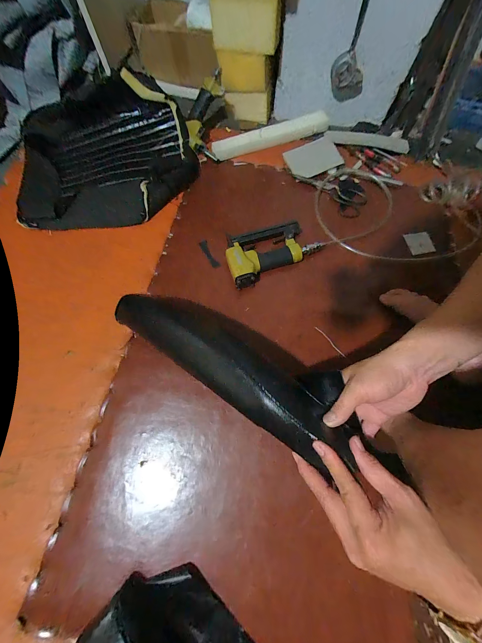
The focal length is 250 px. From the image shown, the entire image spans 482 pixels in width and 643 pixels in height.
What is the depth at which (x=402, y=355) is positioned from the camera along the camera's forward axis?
0.952 feet

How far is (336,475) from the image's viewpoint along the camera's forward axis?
0.814 feet

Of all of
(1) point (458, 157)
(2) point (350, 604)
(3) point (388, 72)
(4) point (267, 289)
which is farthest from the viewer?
(1) point (458, 157)

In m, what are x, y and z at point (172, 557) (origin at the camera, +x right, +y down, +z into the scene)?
(-0.110, 0.378, 0.394)

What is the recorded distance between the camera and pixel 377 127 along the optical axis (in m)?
0.750

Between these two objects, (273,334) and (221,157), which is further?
(221,157)

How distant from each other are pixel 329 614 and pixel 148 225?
803 millimetres

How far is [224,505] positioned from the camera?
16.47 inches

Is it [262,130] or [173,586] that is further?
[262,130]

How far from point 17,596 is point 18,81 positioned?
1124mm

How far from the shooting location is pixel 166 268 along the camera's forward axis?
0.592 metres

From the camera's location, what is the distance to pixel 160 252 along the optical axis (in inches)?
23.91

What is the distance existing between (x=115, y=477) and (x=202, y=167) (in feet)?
2.424

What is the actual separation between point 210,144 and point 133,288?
17.92 inches

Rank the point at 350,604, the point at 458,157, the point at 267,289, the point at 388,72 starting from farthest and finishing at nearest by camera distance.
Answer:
1. the point at 458,157
2. the point at 388,72
3. the point at 267,289
4. the point at 350,604

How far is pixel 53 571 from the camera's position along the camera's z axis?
398 millimetres

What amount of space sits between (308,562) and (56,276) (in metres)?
0.744

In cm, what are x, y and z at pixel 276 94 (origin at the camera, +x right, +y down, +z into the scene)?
(10.6, -68.5, 74.2)

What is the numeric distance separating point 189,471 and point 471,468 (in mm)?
399

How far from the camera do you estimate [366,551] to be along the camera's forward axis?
0.694 feet

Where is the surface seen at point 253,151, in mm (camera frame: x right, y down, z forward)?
(35, -471, 684)

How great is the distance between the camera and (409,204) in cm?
64.6

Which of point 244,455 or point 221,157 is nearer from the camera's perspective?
point 244,455
